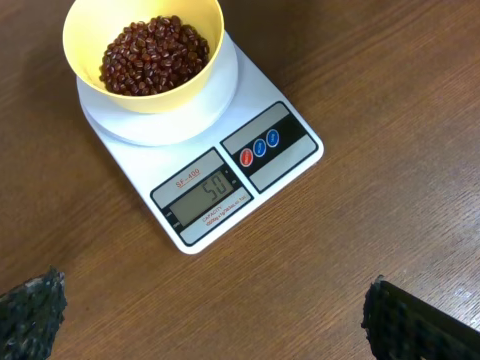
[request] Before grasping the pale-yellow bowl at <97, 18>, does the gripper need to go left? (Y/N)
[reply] Y
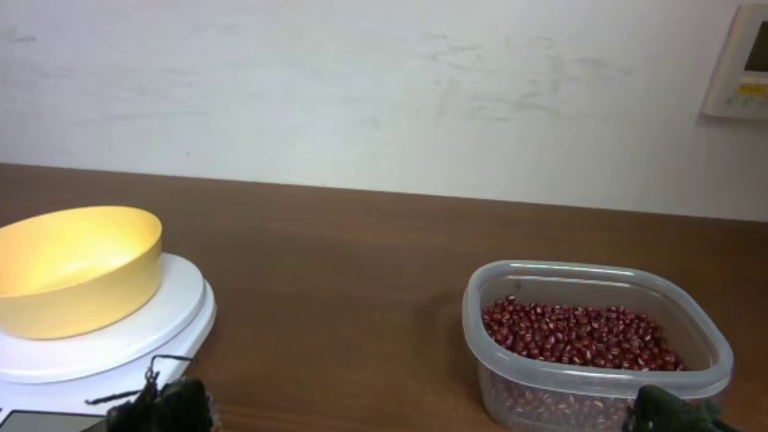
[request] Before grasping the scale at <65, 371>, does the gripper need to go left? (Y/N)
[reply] Y
